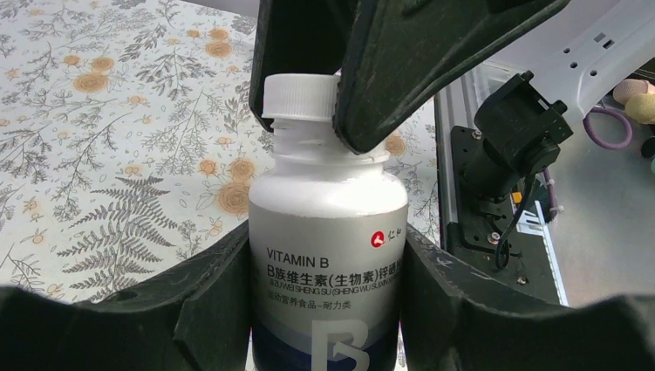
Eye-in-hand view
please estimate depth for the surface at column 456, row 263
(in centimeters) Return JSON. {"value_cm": 9.9}
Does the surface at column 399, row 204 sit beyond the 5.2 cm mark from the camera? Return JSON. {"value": true}
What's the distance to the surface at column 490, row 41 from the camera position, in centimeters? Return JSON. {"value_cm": 10.3}
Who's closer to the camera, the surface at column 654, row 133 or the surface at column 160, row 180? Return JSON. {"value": "surface at column 160, row 180"}
